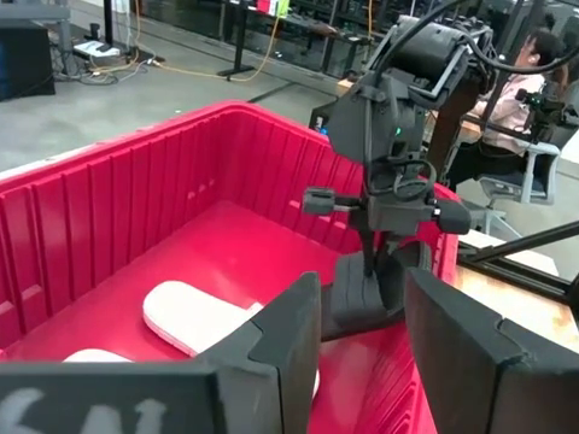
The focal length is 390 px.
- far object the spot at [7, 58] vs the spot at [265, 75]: The spot at [265, 75]
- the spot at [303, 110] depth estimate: 4.24 m
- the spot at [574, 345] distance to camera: 0.68 m
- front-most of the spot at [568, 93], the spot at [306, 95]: The spot at [568, 93]
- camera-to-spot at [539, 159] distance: 2.03 m
